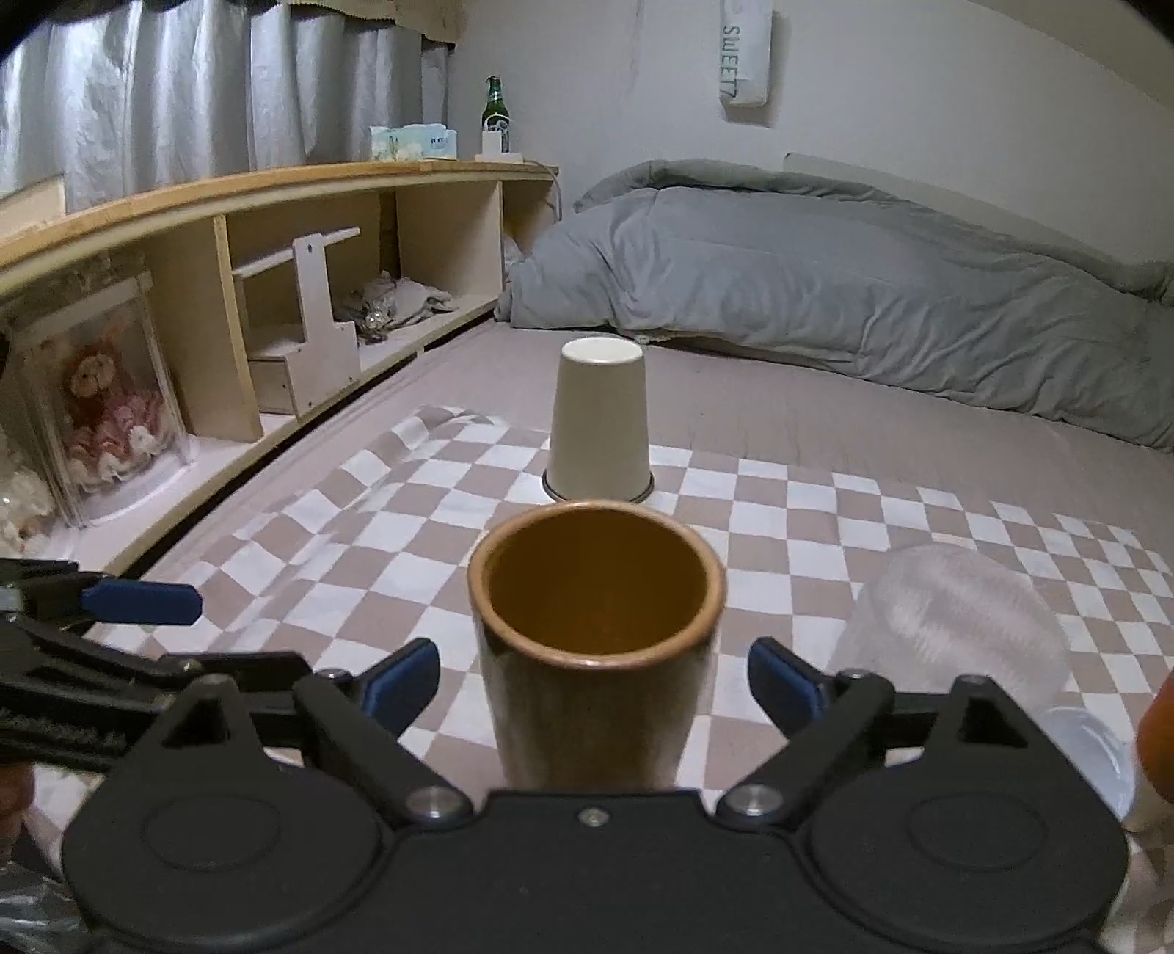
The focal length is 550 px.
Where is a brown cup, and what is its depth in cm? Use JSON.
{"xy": [596, 601], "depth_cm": 18.0}
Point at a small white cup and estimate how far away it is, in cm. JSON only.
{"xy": [601, 398], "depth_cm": 35.3}
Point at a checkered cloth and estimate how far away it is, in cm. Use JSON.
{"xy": [352, 568], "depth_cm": 31.7}
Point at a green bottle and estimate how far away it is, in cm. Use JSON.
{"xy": [495, 120], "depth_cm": 108.1}
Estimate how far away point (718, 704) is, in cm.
24.6
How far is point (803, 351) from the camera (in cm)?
89.3
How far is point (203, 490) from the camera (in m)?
0.437
